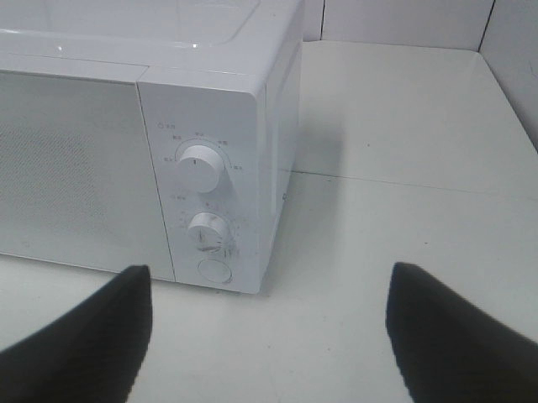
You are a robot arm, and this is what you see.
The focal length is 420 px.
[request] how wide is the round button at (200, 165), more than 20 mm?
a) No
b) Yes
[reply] b) Yes
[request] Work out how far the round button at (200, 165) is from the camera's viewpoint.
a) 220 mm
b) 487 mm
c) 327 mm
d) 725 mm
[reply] c) 327 mm
